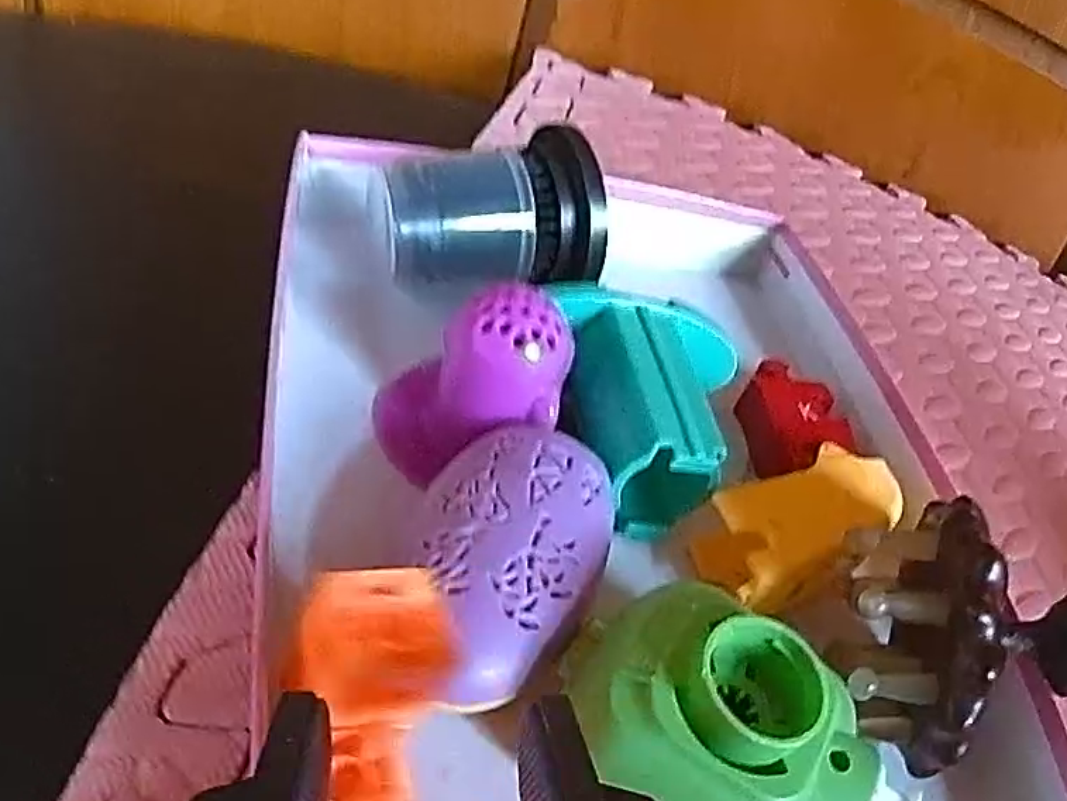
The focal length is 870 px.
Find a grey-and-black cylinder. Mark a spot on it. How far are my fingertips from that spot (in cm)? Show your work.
Where the fingertips would meet: at (418, 714), depth ≈ 13.1 cm
Grey-and-black cylinder: at (498, 209), depth ≈ 24.1 cm
Ahead = object depth − fingertip depth = 24.1 − 13.1 = 11.0 cm
Right of the fingertips ≈ 2.3 cm
Down from the fingertips ≈ -11.5 cm
Distance = √(ahead² + right² + down²) = √(11.0² + 2.3² + (-11.5)²) = 16.1 cm
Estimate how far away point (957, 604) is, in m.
0.151
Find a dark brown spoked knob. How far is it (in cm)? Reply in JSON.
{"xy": [947, 632], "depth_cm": 15.1}
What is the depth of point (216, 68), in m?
0.463
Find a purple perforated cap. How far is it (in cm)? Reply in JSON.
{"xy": [481, 378], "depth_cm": 20.4}
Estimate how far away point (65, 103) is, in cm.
41.0
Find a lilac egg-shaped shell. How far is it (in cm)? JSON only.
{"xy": [517, 547], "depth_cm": 17.1}
